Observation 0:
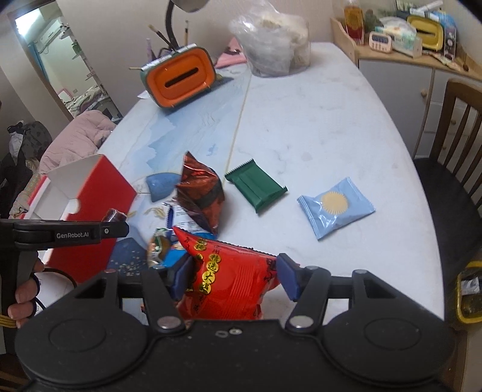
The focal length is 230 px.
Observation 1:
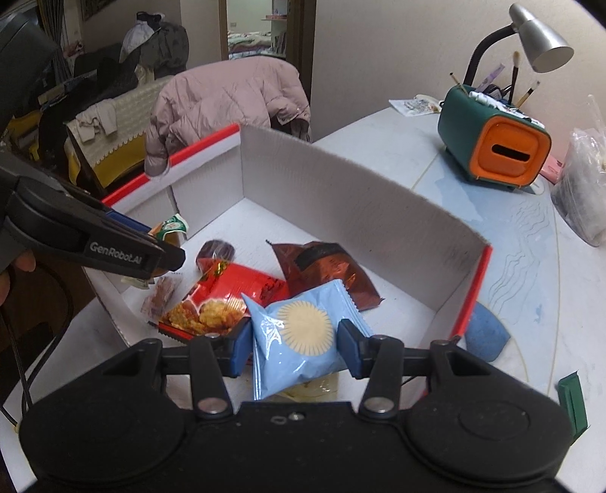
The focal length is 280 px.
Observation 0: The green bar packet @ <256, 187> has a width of 4.8 centimetres.
